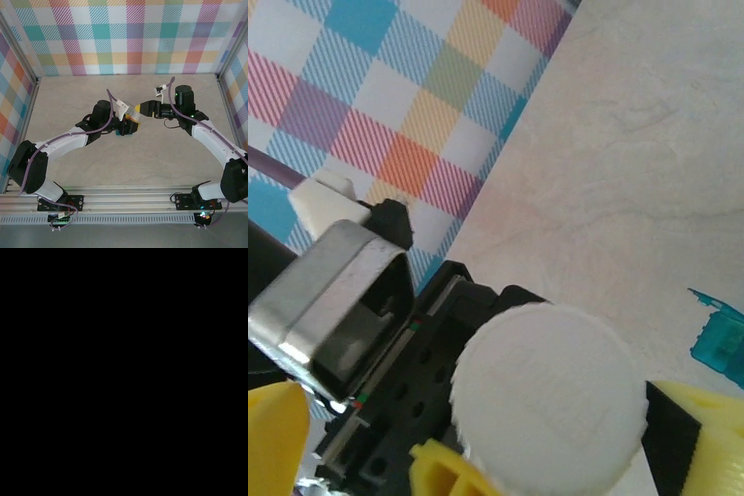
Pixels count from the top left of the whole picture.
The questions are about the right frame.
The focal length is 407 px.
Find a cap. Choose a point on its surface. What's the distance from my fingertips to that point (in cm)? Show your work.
Where the fingertips would meet: pixel (473, 402), depth ≈ 9.3 cm
Cap: pixel (549, 397), depth ≈ 8.1 cm
Forward = object depth - fingertip depth = 8.1 - 9.3 = -1.2 cm
Right of the fingertips ≈ 1.5 cm
Down from the fingertips ≈ -0.6 cm
Distance = √(forward² + right² + down²) = √((-1.2)² + 1.5² + (-0.6)²) = 2.0 cm
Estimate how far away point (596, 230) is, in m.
0.450
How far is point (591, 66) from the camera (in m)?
0.580
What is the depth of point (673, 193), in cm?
38.4
